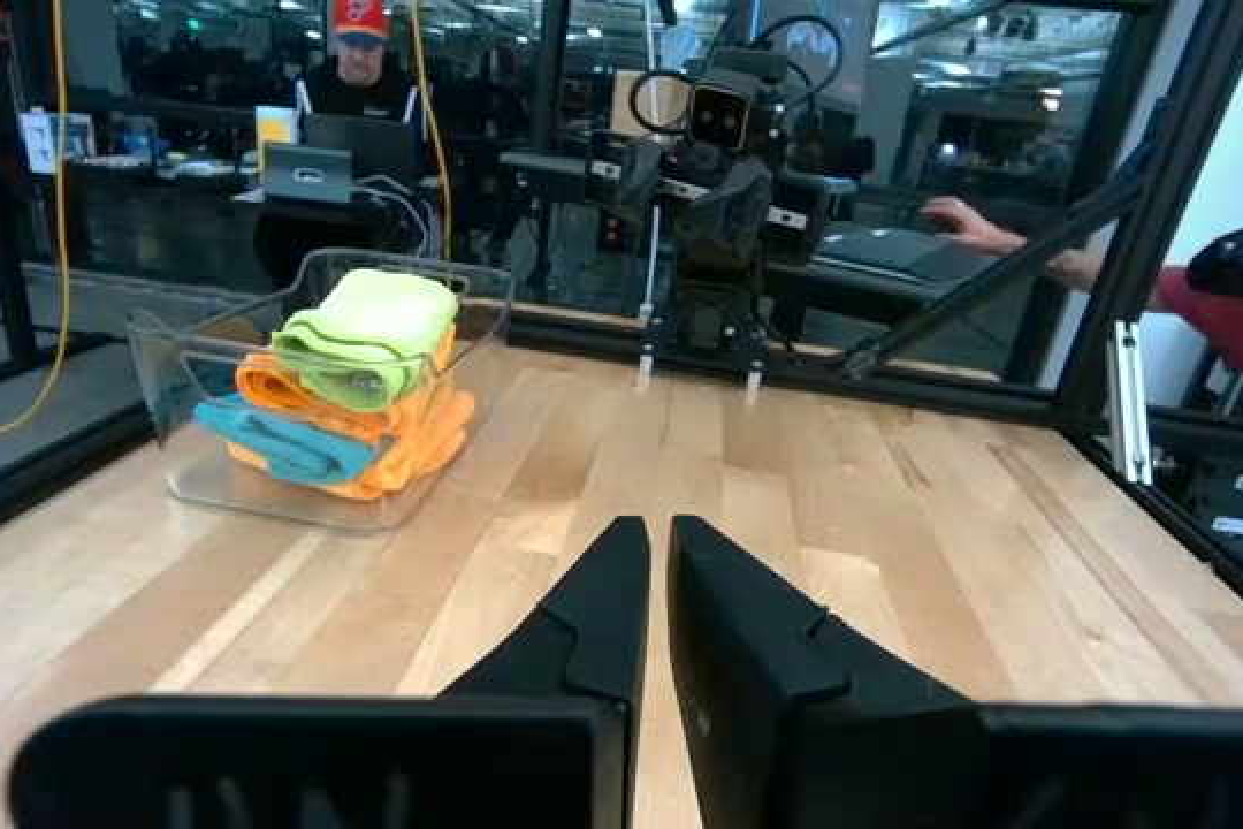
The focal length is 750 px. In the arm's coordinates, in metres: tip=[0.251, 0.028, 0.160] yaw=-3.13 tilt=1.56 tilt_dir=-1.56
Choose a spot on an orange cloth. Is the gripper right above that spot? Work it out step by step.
Orange cloth: at (270, 388)
Spot straight below the gripper: below the picture
Offset right in the picture: about -0.179 m
Offset up in the picture: about 0.298 m
Picture right, in the arm's axes = (cos(yaw), sin(yaw)) = (cos(-3.13), sin(-3.13)) = (-1.000, -0.012)
Picture up, in the arm's axes = (-sin(yaw), cos(yaw)) = (0.012, -1.000)
Move = offset right * picture right + offset up * picture up = -0.179 * (-1.000, -0.012) + 0.298 * (0.012, -1.000) = (0.183, -0.296) m
New position = tip + move = (0.251, 0.028) + (0.183, -0.296) = (0.434, -0.268) m
Length of the move = sqrt(0.183^2 + (-0.296)^2) = 0.348 m
Lined up (within 0.02 m)? 0.348 >= 0.02, so no
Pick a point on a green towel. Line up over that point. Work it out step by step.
Green towel: at (378, 323)
Spot straight below the gripper: below the picture
Offset right in the picture: about -0.128 m
Offset up in the picture: about 0.331 m
Picture right, in the arm's axes = (cos(yaw), sin(yaw)) = (cos(-3.13), sin(-3.13)) = (-1.000, -0.012)
Picture up, in the arm's axes = (-sin(yaw), cos(yaw)) = (0.012, -1.000)
Move = offset right * picture right + offset up * picture up = -0.128 * (-1.000, -0.012) + 0.331 * (0.012, -1.000) = (0.132, -0.329) m
New position = tip + move = (0.251, 0.028) + (0.132, -0.329) = (0.383, -0.301) m
Length of the move = sqrt(0.132^2 + (-0.329)^2) = 0.354 m
Lined up before the move (within 0.02 m)? 0.354 >= 0.02, so no
